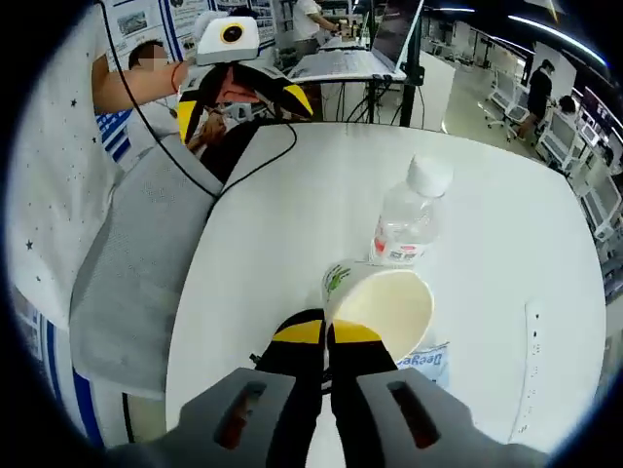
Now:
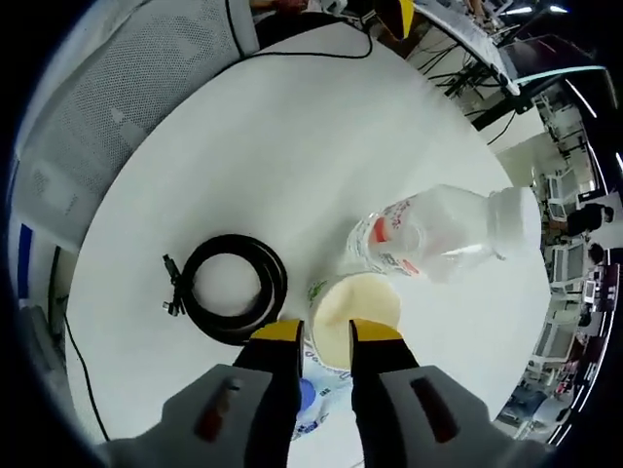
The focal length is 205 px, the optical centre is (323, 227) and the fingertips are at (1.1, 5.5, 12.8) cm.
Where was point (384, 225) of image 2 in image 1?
[378, 239]
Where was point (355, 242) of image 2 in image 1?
[372, 263]
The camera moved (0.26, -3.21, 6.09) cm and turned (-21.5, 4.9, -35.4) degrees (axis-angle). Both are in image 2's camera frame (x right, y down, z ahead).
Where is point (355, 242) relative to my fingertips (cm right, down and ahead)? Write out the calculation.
In image 1: (372, 263)
Lens distortion: too large to triangulate
Depth ~ 19.1 cm
Right of the camera = (x - centre x) * depth / focal length = (355 - 323) * 19.1 / 205 = 3.0 cm
Down from the camera = (y - centre y) * depth / focal length = (242 - 227) * 19.1 / 205 = 1.4 cm
Offset = (right, down, depth) - fingertips = (3.0, 1.4, 19.1) - (1.1, 5.5, 12.8) = (1.9, -4.1, 6.3) cm
Would closing now pinch that exact spot? no
